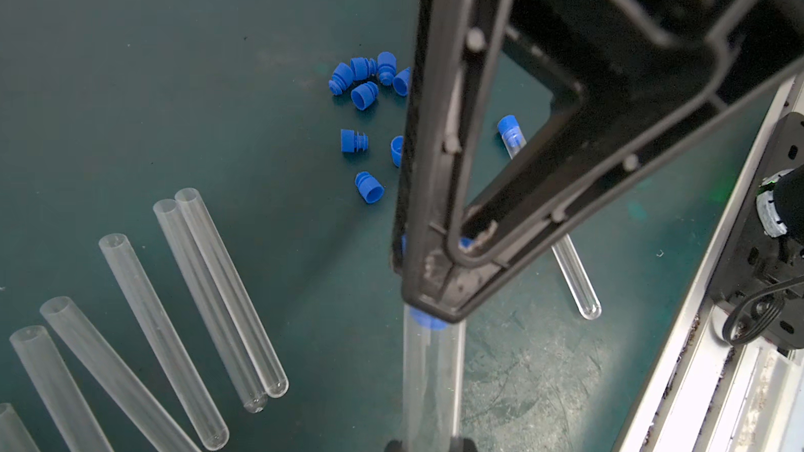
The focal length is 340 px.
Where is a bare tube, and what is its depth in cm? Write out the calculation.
Position in the image: (215, 253)
Opposite edges: (184, 189), (281, 395)
Span in pixels = √((281 − 184)² + (395 − 189)²) = 228 px
Actual span ≈ 15.6 cm
Depth = focal length × actual span ÷ span in pixels = 340 × 15.6 ÷ 228 = 23.3 cm
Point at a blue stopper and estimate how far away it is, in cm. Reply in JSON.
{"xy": [370, 189], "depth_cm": 24.6}
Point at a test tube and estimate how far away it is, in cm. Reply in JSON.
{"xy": [65, 317], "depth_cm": 21.4}
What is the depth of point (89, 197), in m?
0.238
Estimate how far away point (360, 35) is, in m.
0.301
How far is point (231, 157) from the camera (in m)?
0.256
